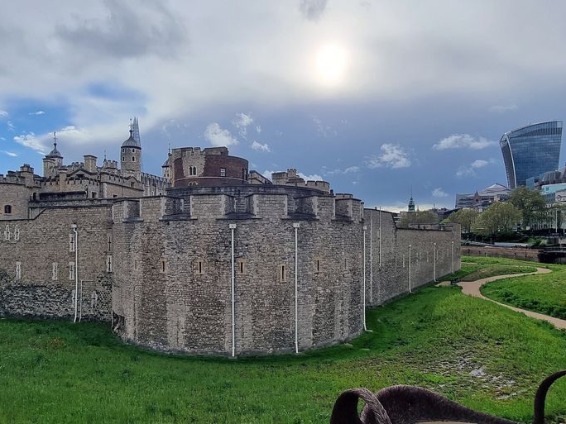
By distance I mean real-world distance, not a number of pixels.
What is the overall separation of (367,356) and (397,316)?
29.4 feet

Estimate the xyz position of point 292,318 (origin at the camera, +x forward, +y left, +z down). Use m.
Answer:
(18.99, -0.37, 4.84)

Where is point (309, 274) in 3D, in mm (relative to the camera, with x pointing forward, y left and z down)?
(19689, -1193, 2944)

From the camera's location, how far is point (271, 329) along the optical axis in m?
18.7

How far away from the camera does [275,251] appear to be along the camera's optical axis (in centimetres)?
1891

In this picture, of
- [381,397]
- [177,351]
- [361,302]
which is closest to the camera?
[381,397]

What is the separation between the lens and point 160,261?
749 inches

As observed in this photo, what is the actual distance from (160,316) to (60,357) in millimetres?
4551

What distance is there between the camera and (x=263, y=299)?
18.6m

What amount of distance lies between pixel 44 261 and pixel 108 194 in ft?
53.3

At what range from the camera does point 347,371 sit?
16.6m

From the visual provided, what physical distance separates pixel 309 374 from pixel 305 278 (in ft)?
15.3

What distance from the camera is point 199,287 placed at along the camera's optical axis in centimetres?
1850

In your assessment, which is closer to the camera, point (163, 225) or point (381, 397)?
point (381, 397)

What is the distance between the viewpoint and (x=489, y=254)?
2668 inches

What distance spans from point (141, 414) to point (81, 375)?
192 inches

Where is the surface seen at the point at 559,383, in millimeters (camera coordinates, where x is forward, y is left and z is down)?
(15755, -9645, 6062)

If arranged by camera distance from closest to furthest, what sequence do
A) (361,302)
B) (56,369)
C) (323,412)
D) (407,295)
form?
(323,412), (56,369), (361,302), (407,295)

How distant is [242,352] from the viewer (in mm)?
18311

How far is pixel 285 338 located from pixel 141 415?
812 centimetres

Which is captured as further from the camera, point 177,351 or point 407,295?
point 407,295

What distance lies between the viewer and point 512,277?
4145cm

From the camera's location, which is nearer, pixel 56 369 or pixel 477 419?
pixel 477 419
